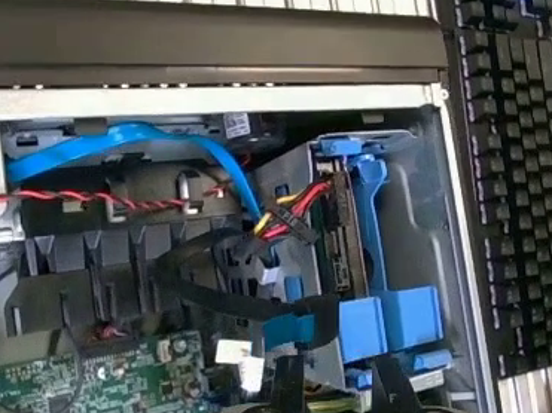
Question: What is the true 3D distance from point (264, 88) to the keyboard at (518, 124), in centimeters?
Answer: My estimate is 32.1 cm.

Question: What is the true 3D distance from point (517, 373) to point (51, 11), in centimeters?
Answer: My estimate is 41.3 cm.

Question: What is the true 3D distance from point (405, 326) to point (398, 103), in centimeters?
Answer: My estimate is 10.3 cm.

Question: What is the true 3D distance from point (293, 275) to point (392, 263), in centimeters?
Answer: My estimate is 6.8 cm.

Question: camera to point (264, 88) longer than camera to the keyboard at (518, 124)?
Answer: No.

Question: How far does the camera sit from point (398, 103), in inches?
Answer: 10.5 in.

